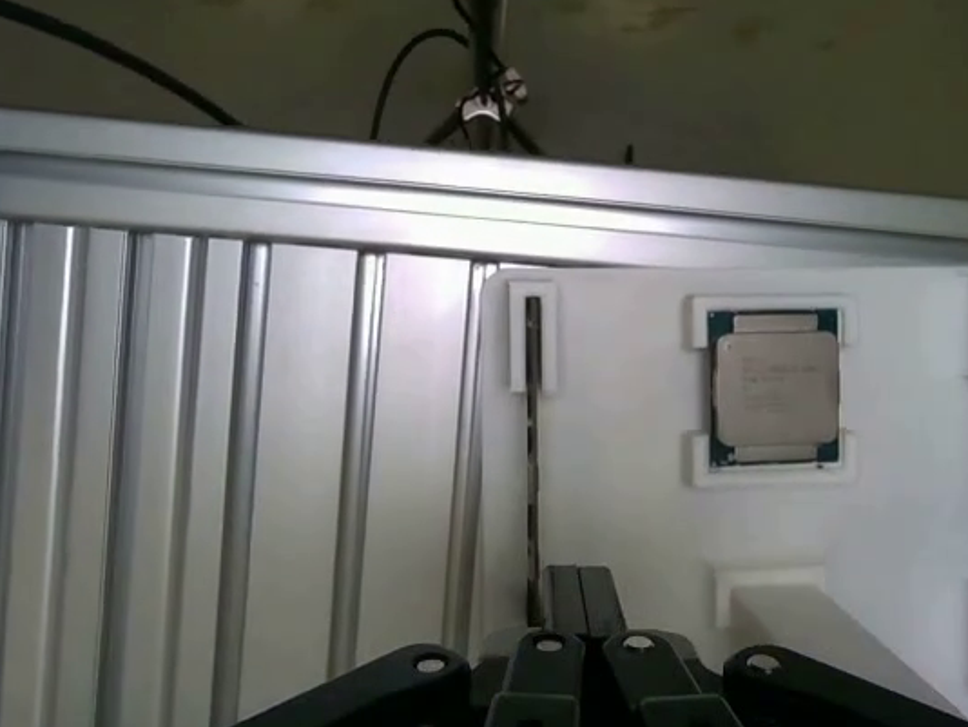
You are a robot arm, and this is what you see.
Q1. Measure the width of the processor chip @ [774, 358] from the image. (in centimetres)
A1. About 4.2 cm.

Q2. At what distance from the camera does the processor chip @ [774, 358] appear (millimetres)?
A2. About 235 mm.

